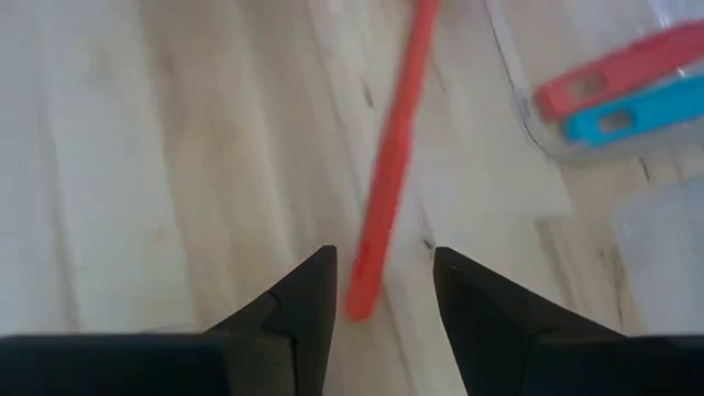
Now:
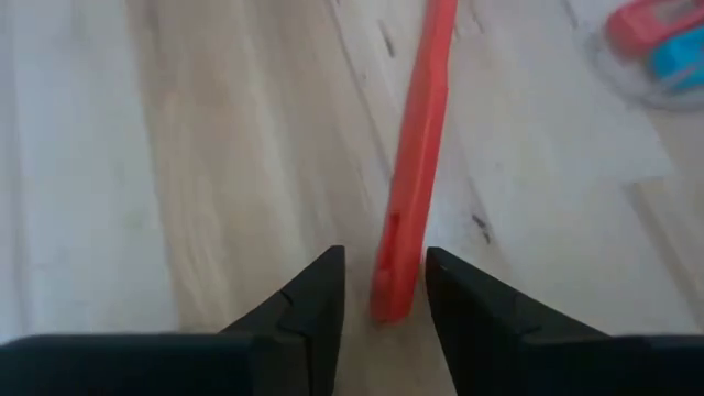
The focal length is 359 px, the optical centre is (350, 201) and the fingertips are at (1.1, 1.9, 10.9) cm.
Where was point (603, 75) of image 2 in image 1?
[530, 135]
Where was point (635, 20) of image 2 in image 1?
[555, 95]
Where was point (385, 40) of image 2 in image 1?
[365, 92]
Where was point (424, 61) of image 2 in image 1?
[394, 117]
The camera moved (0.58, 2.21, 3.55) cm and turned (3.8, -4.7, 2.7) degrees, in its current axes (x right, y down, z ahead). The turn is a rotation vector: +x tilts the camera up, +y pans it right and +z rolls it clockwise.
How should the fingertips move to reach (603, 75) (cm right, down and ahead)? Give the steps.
Same point in image 1: (530, 135)
Lens distortion: small
Corrected for the turn = (530, 135) rotated by (-3.8, 4.7, -2.7) degrees = (563, 148)
Shift in y = 148 - 75 = 73 px
Pixels from centre = 148 - 201 = -53 px
Depth = (focal length * move down - pixels from centre * move ahead) / shift = (359 * 2.21 - (-53) * 3.55) / 73 = (793.39 - (-188.15)) / 73 = 981.54 / 73 = 13.4 cm
Right of the camera ≈ 9.6 cm
Down from the camera ≈ -4.8 cm
Offset = (right, down, depth) - fingertips = (9.6, -4.8, 13.4) - (1.1, 1.9, 10.9) = (8.5, -6.7, 2.5) cm
Between the fingers? no
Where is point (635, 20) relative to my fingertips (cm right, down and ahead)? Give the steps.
Same point in image 1: (555, 95)
Lens distortion: small
Corrected for the turn = (555, 95) rotated by (-3.8, 4.7, -2.7) degrees = (587, 105)
Shift in y = 105 - 20 = 85 px
Pixels from centre = 105 - 201 = -96 px
Depth = (focal length * move down - pixels from centre * move ahead) / shift = (359 * 2.21 - (-96) * 3.55) / 85 = (793.39 - (-340.8)) / 85 = 1134.19 / 85 = 13.3 cm
Right of the camera ≈ 10.7 cm
Down from the camera ≈ -6.8 cm
Offset = (right, down, depth) - fingertips = (10.7, -6.8, 13.3) - (1.1, 1.9, 10.9) = (9.6, -8.7, 2.4) cm
Between the fingers? no
